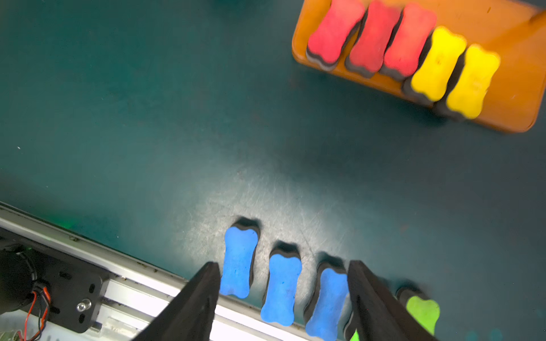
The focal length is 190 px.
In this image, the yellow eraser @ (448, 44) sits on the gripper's right.
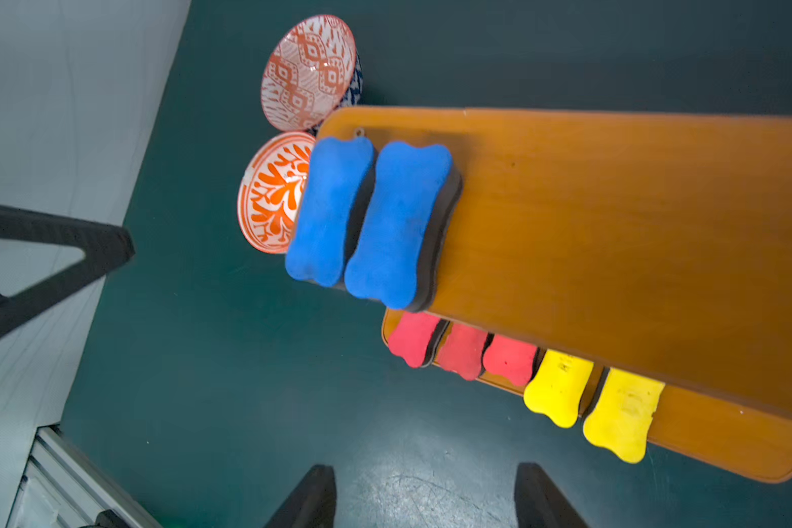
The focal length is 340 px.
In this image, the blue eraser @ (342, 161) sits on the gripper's left.
